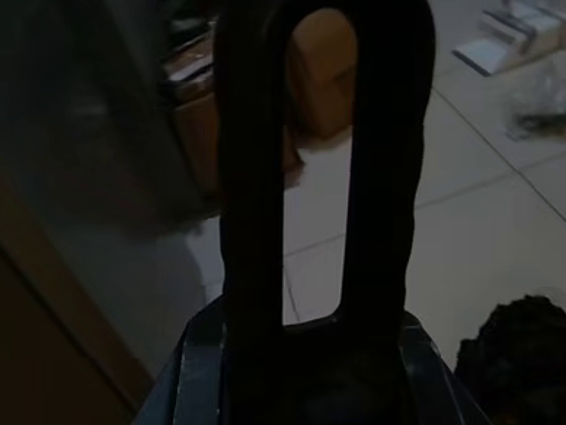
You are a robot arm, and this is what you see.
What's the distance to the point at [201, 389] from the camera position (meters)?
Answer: ~0.07 m
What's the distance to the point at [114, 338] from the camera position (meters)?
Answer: ~0.66 m
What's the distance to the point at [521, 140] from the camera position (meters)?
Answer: ~1.22 m
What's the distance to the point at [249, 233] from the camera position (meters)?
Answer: ~0.07 m
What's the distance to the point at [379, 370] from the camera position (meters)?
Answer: ~0.08 m
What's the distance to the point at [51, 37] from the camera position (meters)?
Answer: ~0.85 m
